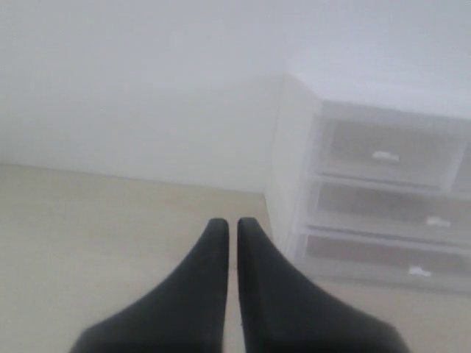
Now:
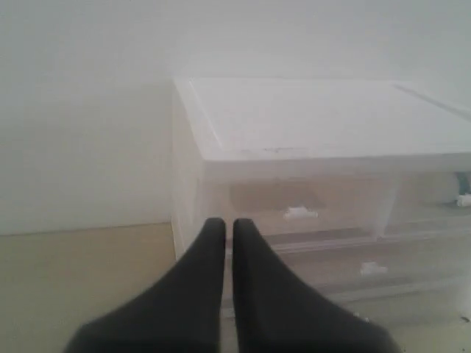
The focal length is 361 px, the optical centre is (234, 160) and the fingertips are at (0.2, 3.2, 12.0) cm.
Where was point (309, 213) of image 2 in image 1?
[392, 157]
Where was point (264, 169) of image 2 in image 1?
[365, 111]
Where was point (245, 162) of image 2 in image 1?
[352, 104]
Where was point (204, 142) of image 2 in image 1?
[320, 94]
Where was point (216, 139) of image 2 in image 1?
[328, 94]
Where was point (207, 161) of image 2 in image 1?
[324, 100]
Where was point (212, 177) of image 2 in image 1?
[326, 113]
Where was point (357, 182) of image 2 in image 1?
[433, 139]
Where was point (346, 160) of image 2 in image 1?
[427, 115]
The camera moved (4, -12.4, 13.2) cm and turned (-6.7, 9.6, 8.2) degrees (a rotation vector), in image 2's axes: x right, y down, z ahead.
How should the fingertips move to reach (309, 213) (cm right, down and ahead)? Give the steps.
Match in image 1: (392, 157)
Lens distortion: small
Corrected for the turn = (392, 157) rotated by (6.7, -9.6, -8.2) degrees = (321, 99)
Shift in y = 99 − 213 = -114 px
Pixels from centre = 99 − 160 = -61 px
Depth = (focal length × move down − pixels from centre × move ahead) / shift = (361 × (-12.4) − (-61) × 13.2) / (-114) = (-4476.4 − (-805.2)) / (-114) = -3671.2 / (-114) = 32.2 cm
Right of the camera = (x − centre x) × depth / focal length = (309 − 234) × 32.2 / 361 = 6.7 cm
Down from the camera = (y − centre y) × depth / focal length = (213 − 160) × 32.2 / 361 = 4.7 cm
Offset = (right, down, depth) − fingertips = (6.7, 4.7, 32.2) − (0.2, 3.2, 12.0) = (6.5, 1.5, 20.2) cm
Between the fingers? no
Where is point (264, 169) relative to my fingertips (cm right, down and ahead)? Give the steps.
Match in image 1: (365, 111)
Lens distortion: small
Corrected for the turn = (365, 111) rotated by (6.7, -9.6, -8.2) degrees = (291, 57)
Shift in y = 57 − 169 = -112 px
Pixels from centre = 57 − 160 = -103 px
Depth = (focal length × move down − pixels from centre × move ahead) / shift = (361 × (-12.4) − (-103) × 13.2) / (-112) = (-4476.4 − (-1359.6)) / (-112) = -3116.8 / (-112) = 27.8 cm
Right of the camera = (x − centre x) × depth / focal length = (264 − 234) × 27.8 / 361 = 2.3 cm
Down from the camera = (y − centre y) × depth / focal length = (169 − 160) × 27.8 / 361 = 0.7 cm
Offset = (right, down, depth) − fingertips = (2.3, 0.7, 27.8) − (0.2, 3.2, 12.0) = (2.1, -2.5, 15.8) cm
Between the fingers? no
